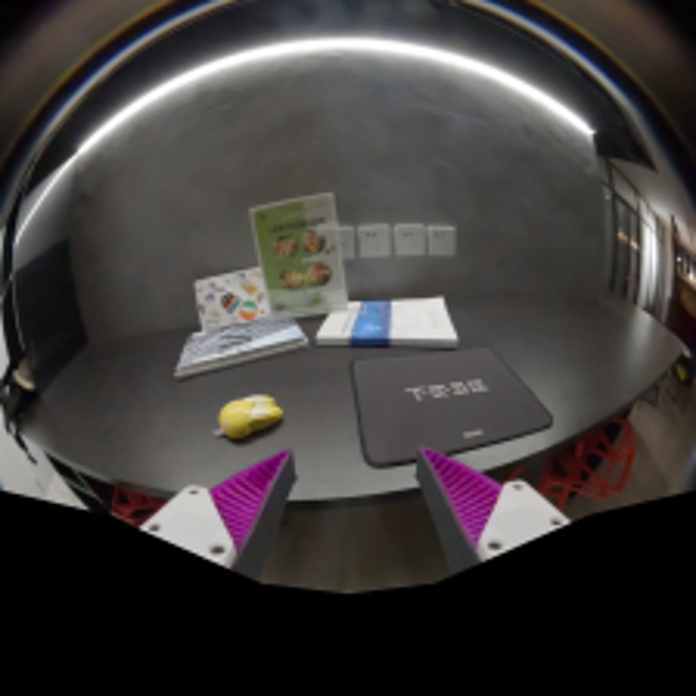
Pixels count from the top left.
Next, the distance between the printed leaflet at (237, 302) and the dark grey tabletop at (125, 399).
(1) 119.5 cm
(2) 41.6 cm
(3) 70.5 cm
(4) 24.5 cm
2
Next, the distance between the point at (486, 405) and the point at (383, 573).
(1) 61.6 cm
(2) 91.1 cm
2
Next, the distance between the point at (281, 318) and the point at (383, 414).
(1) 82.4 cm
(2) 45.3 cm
2
